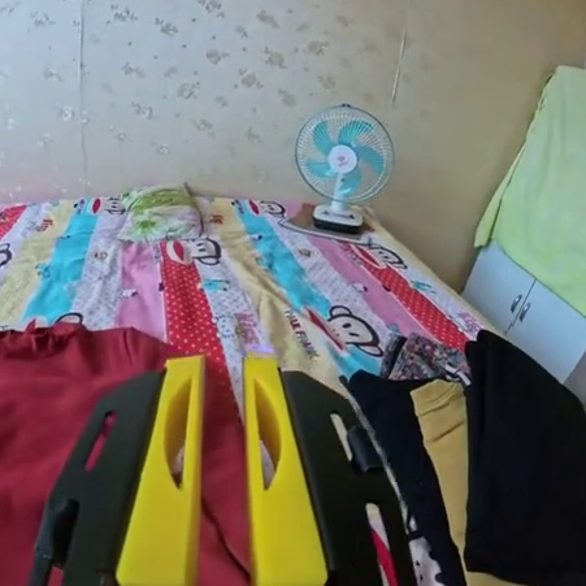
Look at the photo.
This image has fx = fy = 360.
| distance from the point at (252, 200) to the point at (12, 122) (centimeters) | 107.1 |
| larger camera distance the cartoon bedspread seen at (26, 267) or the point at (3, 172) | point at (3, 172) |
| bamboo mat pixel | bamboo mat not visible |
